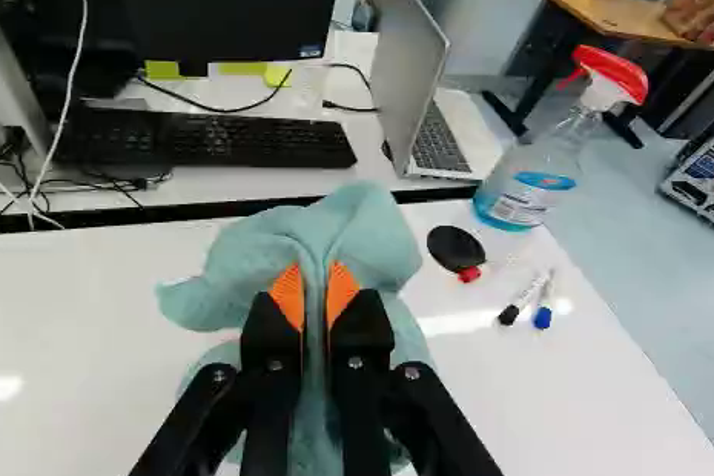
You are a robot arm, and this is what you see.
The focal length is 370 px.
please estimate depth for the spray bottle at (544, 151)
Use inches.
19.2 in
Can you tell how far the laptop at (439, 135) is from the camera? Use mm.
690 mm
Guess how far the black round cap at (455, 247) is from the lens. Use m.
0.540 m
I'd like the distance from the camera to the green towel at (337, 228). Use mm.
186 mm
